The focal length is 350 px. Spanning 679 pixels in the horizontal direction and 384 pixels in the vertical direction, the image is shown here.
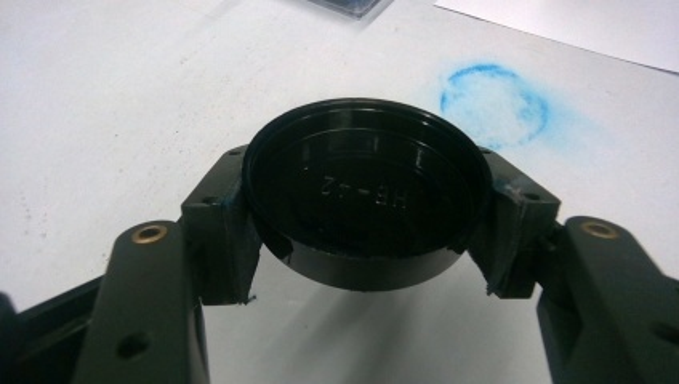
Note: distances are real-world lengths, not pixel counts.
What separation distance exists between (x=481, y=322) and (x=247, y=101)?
0.469 ft

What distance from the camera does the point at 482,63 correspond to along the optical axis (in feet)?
0.551

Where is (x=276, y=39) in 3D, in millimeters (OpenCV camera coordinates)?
(-36, -87, 197)

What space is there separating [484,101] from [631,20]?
88mm

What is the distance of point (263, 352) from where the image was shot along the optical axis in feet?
0.389

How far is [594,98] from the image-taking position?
0.150 meters

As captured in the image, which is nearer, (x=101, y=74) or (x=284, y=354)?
(x=284, y=354)

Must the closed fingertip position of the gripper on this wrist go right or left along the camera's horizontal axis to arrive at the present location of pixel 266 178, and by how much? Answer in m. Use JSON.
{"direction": "left", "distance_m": 0.022}

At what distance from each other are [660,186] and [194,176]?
188 millimetres

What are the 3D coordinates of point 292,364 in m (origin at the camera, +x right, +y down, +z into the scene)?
(-0.016, 0.057, 0.116)

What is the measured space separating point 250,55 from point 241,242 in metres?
0.154

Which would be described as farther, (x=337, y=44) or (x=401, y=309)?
(x=337, y=44)

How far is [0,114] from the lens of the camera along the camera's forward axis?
0.197m

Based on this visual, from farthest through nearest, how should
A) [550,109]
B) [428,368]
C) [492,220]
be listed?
[550,109], [428,368], [492,220]

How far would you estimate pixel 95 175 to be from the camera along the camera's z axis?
16.6 centimetres

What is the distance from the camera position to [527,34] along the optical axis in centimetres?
17.3

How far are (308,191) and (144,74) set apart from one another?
0.168 m

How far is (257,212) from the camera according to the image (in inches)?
2.52

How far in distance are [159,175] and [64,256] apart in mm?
50

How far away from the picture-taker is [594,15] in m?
0.172

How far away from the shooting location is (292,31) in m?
0.198

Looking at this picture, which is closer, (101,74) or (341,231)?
(341,231)

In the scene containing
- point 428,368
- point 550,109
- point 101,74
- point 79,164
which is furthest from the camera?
point 101,74

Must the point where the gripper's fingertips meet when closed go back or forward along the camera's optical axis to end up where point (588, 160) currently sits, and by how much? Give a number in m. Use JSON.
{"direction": "forward", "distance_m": 0.029}

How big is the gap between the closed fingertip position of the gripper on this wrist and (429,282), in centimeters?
4.8

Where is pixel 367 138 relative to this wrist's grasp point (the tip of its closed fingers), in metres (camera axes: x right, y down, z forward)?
(0.002, -0.009, -0.019)

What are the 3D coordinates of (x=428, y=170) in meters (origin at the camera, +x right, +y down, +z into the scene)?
(0.022, -0.005, 0.085)
